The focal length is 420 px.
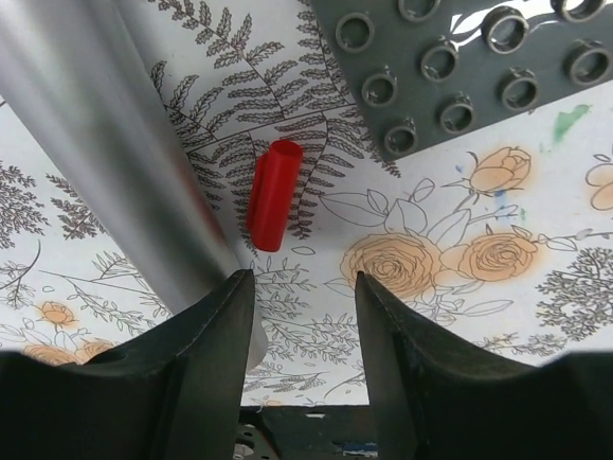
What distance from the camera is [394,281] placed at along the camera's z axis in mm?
173

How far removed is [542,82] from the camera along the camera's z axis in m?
0.106

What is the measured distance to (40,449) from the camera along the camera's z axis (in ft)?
0.139

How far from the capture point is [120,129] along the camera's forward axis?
0.353 ft

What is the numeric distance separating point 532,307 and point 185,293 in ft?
0.467

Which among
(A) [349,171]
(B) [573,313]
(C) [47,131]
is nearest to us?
(C) [47,131]

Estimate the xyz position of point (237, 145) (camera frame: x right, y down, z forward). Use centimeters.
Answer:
(-2.3, -2.8, 13.9)

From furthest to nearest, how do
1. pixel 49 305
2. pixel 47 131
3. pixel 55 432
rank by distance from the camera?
pixel 49 305, pixel 47 131, pixel 55 432

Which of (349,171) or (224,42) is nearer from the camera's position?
(224,42)

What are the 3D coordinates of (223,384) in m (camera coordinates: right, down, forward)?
(-0.023, 0.042, 0.113)

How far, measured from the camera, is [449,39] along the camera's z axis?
4.01 inches

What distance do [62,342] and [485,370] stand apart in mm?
243

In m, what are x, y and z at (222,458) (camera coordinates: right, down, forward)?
(-0.023, 0.062, 0.113)

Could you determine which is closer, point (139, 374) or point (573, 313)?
point (139, 374)

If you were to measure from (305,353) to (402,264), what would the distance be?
0.265 feet

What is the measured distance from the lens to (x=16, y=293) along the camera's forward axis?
0.686 ft

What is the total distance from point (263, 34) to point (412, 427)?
0.338 ft

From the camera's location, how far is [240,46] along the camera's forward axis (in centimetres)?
11.7

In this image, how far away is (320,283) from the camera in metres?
0.179

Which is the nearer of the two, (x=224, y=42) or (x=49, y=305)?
(x=224, y=42)

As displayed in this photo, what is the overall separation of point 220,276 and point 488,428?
11.5cm

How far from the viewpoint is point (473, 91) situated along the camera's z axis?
0.360 ft

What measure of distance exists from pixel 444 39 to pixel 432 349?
7.4 cm
